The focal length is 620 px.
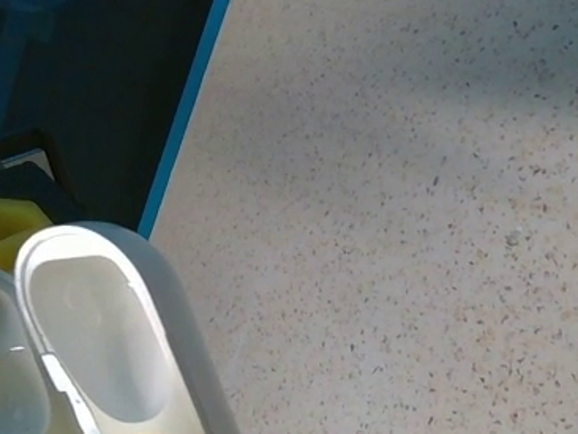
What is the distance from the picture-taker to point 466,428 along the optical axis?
0.274m

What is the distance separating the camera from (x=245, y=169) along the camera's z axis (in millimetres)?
529

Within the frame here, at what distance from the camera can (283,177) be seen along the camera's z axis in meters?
0.471

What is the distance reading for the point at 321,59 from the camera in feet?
1.541

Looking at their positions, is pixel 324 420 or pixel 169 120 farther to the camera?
pixel 169 120

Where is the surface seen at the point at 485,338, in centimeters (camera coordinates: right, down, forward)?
(9.0, 5.6, 28.0)

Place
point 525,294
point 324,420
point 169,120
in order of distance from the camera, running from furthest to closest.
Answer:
1. point 169,120
2. point 324,420
3. point 525,294

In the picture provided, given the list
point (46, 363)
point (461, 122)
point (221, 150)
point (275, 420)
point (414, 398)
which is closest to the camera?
point (46, 363)

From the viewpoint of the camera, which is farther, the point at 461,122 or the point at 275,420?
the point at 275,420

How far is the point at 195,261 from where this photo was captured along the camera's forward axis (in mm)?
566

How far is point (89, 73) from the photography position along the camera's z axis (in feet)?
2.258

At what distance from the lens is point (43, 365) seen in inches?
3.86

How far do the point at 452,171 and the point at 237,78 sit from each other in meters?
0.315

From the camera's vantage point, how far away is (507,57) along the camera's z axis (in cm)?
31.6

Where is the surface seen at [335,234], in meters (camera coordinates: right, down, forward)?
(0.030, 0.012, 0.398)

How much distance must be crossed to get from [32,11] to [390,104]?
1.454 ft

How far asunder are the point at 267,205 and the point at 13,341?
1.262 ft

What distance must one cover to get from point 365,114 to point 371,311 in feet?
0.433

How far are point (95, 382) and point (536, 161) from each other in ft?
0.801

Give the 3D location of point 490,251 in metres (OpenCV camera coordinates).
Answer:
(0.095, 0.017, 0.291)

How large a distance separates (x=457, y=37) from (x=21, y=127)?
0.497m

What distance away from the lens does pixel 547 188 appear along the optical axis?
0.904 feet

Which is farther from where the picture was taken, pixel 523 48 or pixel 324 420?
pixel 324 420
